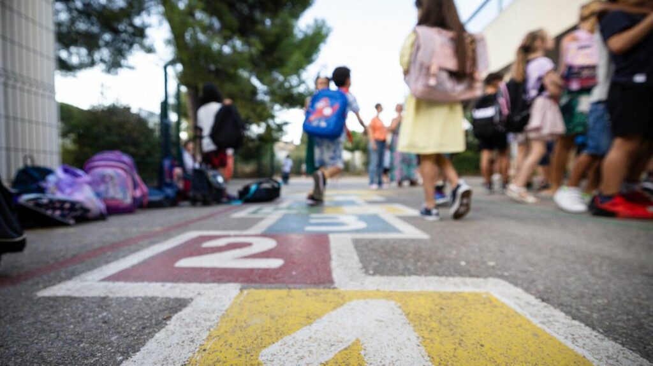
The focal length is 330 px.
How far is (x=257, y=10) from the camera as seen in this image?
13.2 meters

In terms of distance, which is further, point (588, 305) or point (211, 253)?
point (211, 253)

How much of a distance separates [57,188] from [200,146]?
7.78ft

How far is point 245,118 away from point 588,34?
1189 cm

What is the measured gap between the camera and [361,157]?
3102 cm

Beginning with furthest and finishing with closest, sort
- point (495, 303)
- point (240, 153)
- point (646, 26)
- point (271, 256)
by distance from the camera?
1. point (240, 153)
2. point (646, 26)
3. point (271, 256)
4. point (495, 303)

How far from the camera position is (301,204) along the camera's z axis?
4.70 metres

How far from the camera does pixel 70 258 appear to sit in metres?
1.79

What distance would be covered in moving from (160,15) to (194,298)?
12.9 metres

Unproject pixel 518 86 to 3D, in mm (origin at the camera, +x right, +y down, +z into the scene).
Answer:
(2895, -1455, 4996)

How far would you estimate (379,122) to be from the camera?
27.3 ft

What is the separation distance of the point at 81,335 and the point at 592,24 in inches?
200

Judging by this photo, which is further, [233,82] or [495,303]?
[233,82]

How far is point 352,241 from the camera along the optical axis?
212 centimetres

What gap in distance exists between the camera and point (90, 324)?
98 cm

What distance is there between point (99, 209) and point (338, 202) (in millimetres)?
2903

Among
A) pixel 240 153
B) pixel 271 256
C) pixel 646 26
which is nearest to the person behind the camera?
pixel 271 256

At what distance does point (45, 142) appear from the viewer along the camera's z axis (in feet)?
14.0

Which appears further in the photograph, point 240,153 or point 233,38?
point 240,153

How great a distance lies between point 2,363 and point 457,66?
10.4ft

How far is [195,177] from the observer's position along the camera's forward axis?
15.7 ft

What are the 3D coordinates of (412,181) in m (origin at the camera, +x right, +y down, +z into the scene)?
(2.45, -0.04, 9.45)

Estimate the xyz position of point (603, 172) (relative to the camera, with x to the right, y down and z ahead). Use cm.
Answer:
(266, -10, 318)
